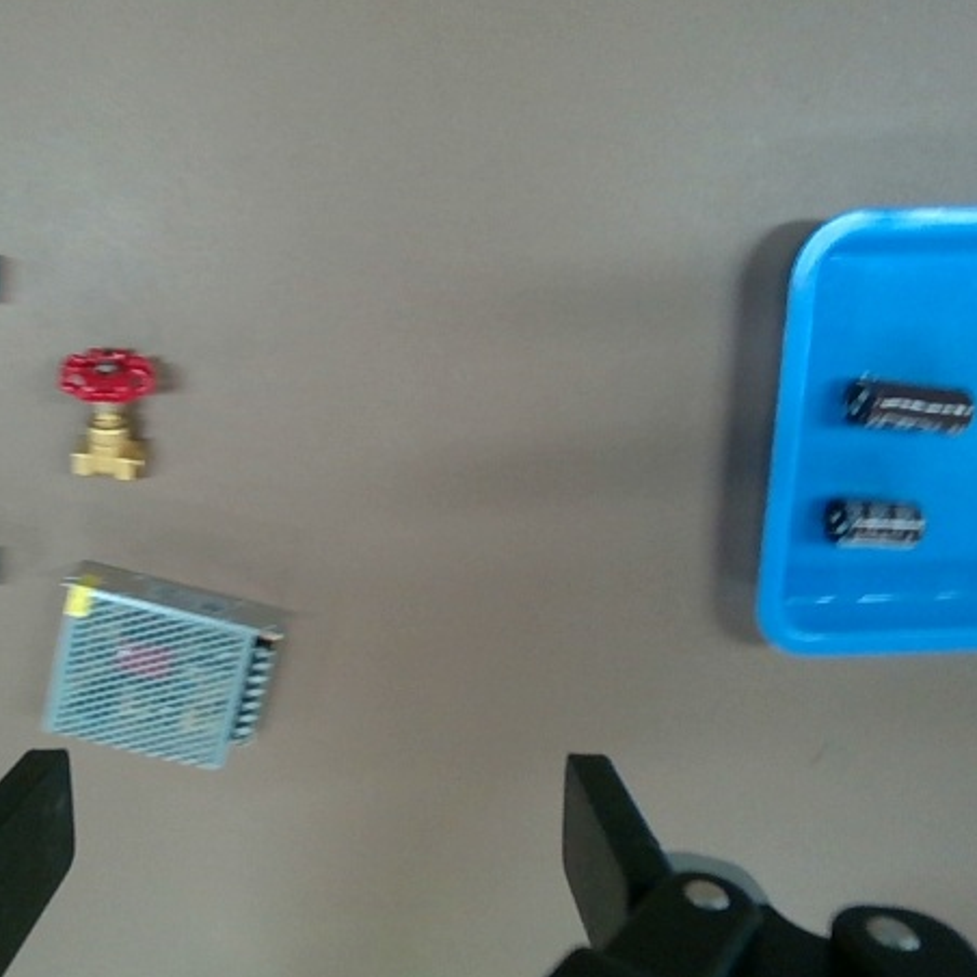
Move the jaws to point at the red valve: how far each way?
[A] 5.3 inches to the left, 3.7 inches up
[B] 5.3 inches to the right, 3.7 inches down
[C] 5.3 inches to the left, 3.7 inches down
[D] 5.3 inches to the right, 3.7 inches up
A
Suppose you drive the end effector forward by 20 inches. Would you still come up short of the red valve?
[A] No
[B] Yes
A
